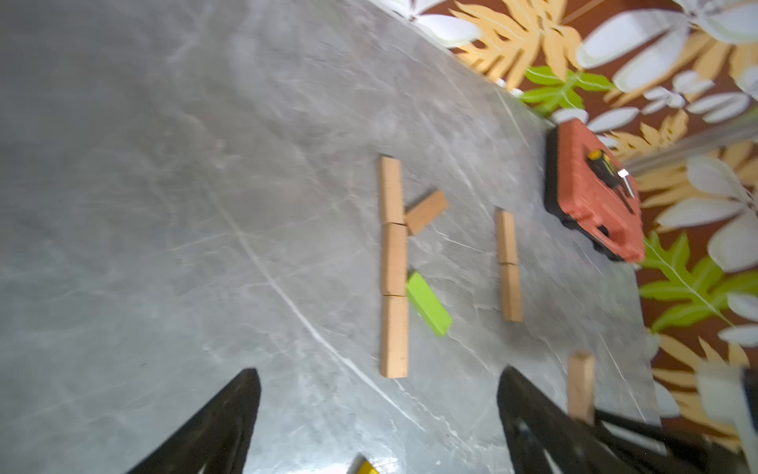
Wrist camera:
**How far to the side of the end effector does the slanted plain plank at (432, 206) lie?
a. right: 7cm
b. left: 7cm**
a

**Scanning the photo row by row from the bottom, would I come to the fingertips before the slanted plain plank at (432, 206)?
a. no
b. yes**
b

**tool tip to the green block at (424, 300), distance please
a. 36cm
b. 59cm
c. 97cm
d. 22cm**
d

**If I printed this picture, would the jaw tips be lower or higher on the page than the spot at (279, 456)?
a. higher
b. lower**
a

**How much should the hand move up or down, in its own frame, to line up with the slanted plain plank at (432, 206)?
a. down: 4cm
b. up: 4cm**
a

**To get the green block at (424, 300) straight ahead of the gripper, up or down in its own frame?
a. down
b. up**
a

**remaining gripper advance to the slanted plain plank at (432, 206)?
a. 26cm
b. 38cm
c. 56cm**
a

